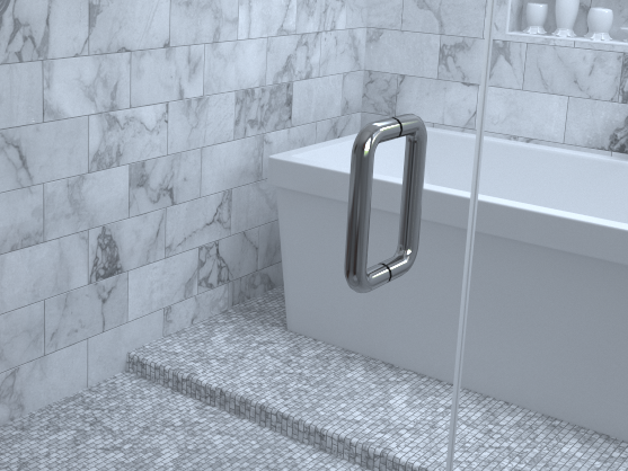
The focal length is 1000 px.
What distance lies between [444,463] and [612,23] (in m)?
2.49

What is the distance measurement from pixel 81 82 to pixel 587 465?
242cm

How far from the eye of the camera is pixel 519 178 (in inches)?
187

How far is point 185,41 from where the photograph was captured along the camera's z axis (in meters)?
4.36

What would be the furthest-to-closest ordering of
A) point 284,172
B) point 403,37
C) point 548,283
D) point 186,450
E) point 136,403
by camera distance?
point 403,37, point 284,172, point 548,283, point 136,403, point 186,450

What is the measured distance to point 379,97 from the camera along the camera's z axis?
5032mm

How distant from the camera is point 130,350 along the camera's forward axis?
12.9 ft

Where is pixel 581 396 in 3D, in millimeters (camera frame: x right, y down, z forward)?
(982, 588, 3861)

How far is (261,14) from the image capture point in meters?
4.64

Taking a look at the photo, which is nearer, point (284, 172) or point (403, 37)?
point (284, 172)

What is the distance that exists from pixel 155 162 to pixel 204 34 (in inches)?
26.8

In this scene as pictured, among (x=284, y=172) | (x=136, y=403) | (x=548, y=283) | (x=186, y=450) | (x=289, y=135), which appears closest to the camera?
(x=186, y=450)

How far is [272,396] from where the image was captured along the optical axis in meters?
3.70

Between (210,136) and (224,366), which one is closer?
(224,366)

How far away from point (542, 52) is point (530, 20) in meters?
0.19

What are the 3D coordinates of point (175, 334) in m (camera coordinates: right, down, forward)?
(-0.56, 0.40, 4.07)

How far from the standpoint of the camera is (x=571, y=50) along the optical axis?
4.83 metres

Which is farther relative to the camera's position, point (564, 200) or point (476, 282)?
point (564, 200)

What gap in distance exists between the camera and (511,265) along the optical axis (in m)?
4.01

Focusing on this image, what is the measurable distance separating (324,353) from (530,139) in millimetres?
1559

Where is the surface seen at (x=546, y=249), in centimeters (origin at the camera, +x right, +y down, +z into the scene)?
(90, 5, 400)

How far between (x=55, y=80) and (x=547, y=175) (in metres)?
2.27

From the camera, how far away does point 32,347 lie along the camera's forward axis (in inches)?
148
